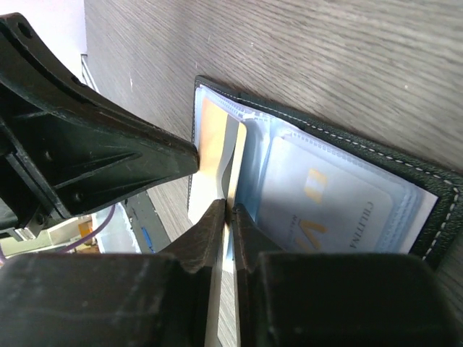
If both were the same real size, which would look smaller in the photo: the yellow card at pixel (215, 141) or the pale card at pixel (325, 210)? The yellow card
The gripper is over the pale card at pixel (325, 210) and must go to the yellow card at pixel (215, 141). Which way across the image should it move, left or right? Left
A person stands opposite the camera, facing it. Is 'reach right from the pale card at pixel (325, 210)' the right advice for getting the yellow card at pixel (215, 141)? Yes
